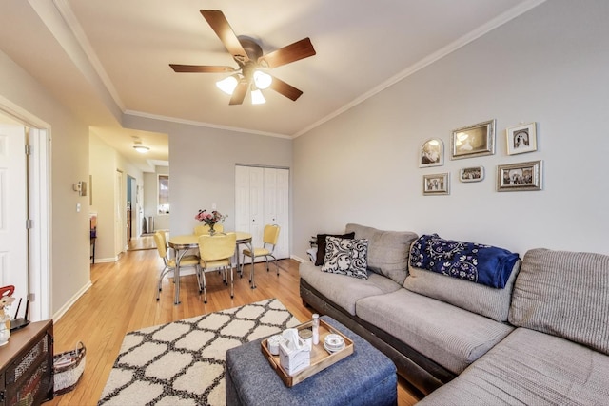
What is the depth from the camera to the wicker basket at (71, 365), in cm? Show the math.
Edges: (82, 342), (54, 396)
Actual span across the line of sight ≈ 40.9 cm
Span in pixels = √((82 − 54)² + (396 − 342)²) = 61 px
Focal length ≈ 230 px
Distance from the camera = focal length × actual span ÷ span in pixels = 230 × 40.9 ÷ 61 = 154.2 cm
